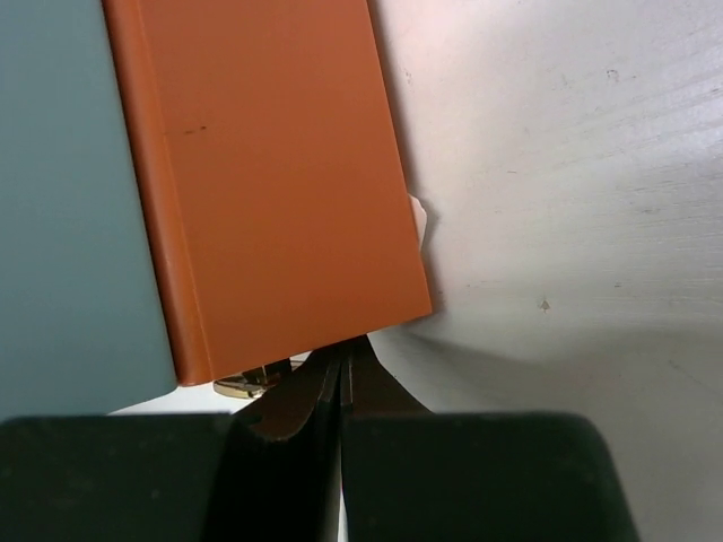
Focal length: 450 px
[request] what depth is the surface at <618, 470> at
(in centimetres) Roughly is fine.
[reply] Around 10 cm.
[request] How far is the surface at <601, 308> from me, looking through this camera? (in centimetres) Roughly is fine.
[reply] About 10 cm.
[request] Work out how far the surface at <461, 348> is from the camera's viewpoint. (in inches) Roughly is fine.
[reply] The surface at <461, 348> sits about 5 in away.
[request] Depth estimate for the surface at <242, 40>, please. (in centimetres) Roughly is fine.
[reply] It's roughly 10 cm from the lens.
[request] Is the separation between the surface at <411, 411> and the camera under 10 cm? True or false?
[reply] True.
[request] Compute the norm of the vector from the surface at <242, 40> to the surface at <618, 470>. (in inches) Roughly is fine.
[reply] I'd say 5 in.
